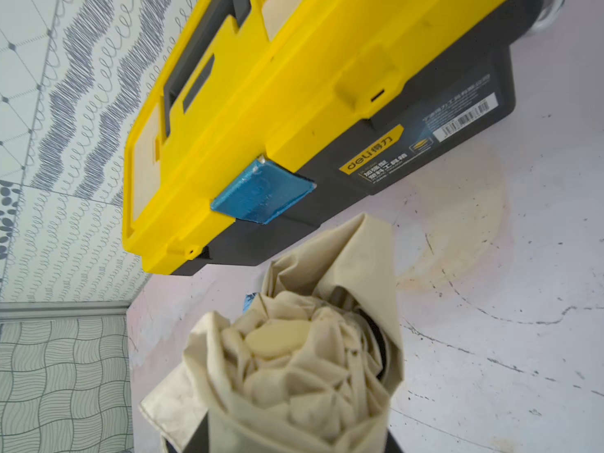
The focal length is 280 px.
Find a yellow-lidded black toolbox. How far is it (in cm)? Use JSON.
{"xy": [305, 99], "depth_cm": 15.2}
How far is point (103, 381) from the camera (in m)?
0.707
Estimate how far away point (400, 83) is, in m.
0.141
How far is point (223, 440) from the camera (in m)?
0.059
